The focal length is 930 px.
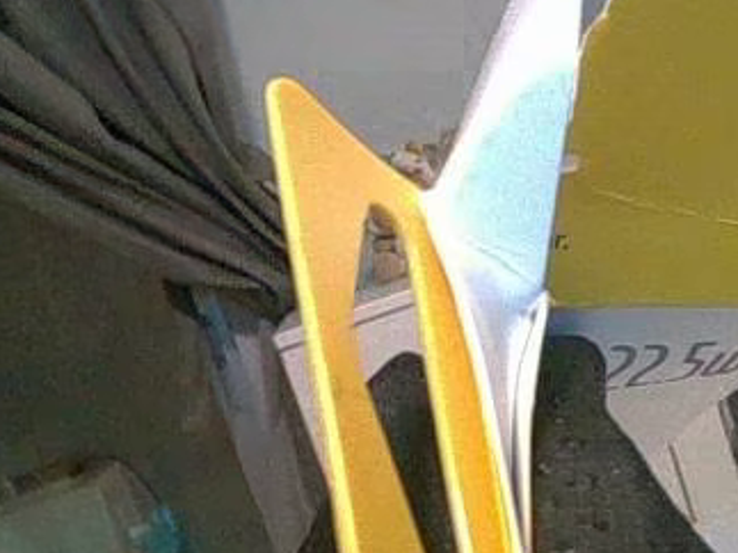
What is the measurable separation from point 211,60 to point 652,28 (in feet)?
3.884

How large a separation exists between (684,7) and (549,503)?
58 millimetres

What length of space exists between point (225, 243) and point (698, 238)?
1.157 metres

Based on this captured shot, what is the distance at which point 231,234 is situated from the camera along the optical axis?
1.255 meters

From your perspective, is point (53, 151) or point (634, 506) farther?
point (53, 151)

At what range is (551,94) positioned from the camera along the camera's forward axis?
9.3 cm

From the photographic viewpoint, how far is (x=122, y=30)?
1.199 meters

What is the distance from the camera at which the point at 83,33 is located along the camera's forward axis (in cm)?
120.6

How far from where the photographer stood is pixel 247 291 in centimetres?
128.0

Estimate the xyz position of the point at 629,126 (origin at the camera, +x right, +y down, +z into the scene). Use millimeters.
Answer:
(30, -17, 106)

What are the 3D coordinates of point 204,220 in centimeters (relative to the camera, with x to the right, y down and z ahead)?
(-21.9, -7.4, 125.1)

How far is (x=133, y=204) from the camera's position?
1232mm

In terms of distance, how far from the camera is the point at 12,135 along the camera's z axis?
121.2 cm

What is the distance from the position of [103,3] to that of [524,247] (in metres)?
1.207

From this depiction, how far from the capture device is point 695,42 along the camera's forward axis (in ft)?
0.325

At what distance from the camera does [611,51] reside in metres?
0.100

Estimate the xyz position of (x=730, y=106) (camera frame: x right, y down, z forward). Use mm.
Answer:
(40, -19, 103)

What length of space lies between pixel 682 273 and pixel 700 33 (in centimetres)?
3.4
